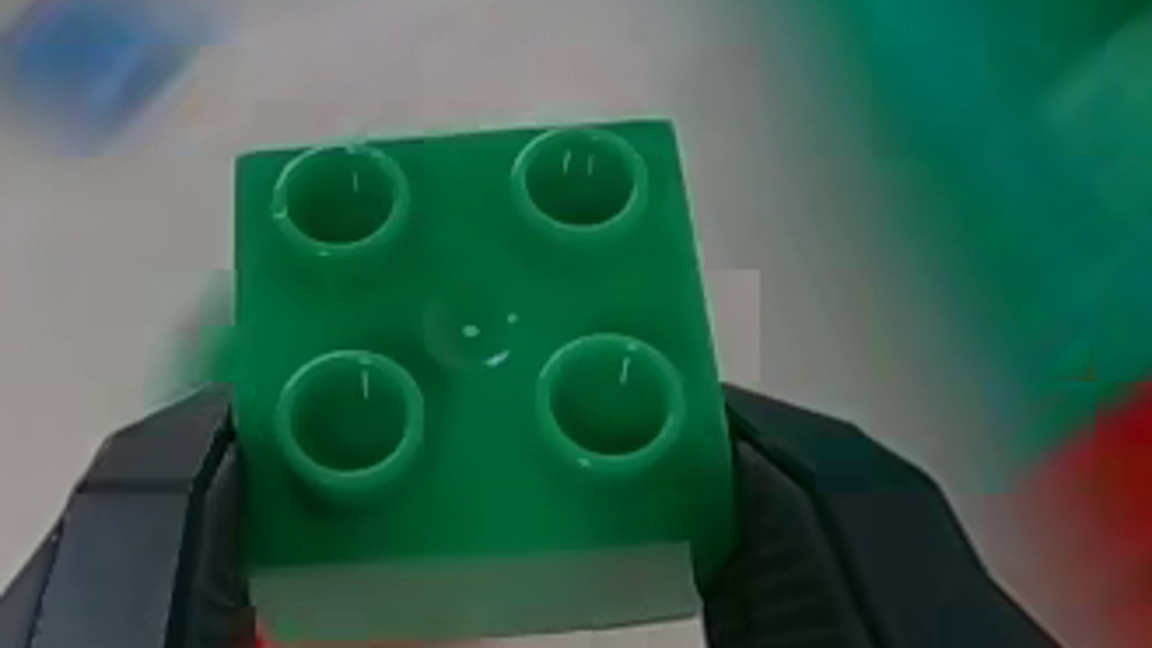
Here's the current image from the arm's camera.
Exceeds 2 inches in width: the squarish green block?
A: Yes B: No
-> B
